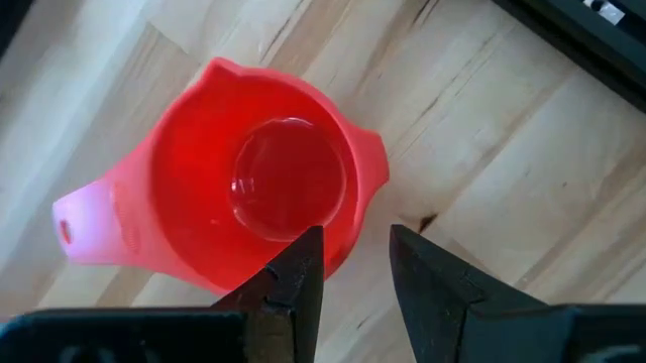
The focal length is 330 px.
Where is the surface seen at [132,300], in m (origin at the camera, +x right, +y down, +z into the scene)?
(-0.109, 0.066, 0.179)

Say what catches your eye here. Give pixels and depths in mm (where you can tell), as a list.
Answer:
- wall [343, 237]
- handle [85, 227]: 132 mm
- red cup [252, 187]: 156 mm

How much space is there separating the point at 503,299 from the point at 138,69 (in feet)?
0.62

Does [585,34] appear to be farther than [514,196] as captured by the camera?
No

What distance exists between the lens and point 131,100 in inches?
6.69

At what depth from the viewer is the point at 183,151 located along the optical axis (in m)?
0.12

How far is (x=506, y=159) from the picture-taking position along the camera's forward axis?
0.470 ft

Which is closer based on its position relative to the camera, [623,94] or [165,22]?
[623,94]

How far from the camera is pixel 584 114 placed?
137mm

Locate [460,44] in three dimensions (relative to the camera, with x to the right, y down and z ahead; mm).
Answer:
(58, -61, 143)

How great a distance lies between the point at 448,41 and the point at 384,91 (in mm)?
35

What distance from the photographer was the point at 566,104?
0.14 metres

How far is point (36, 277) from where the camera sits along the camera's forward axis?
0.618ft

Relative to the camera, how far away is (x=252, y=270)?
0.429 feet

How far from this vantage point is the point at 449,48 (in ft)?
0.47

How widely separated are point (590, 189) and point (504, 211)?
1.43 inches

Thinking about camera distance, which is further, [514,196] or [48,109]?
[48,109]
